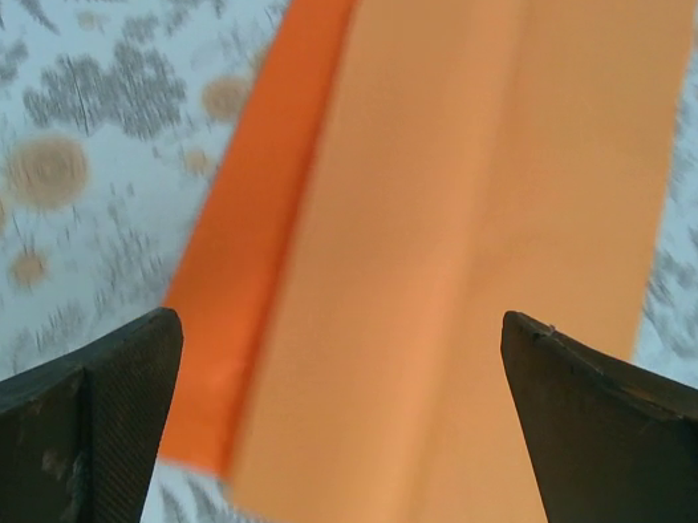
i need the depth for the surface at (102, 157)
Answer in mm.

about 281 mm

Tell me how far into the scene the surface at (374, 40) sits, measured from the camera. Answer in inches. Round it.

about 12 in

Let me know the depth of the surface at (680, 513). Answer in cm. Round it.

about 7 cm

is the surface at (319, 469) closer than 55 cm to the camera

yes

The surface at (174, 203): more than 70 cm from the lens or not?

no

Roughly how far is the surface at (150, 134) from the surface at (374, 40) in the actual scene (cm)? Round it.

about 14 cm

